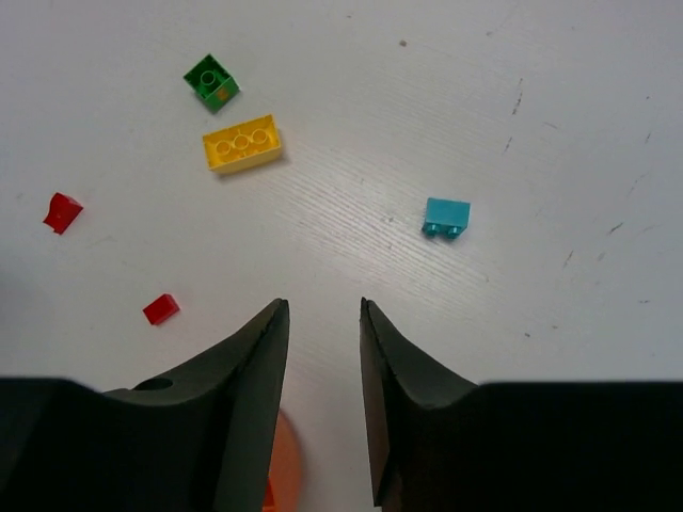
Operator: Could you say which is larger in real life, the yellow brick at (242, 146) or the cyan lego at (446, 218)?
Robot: the yellow brick
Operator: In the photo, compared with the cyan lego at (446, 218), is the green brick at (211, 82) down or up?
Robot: up
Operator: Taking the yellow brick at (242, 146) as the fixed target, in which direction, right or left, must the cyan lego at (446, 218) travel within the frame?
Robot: left
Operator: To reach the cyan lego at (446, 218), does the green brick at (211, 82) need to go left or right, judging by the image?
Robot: right
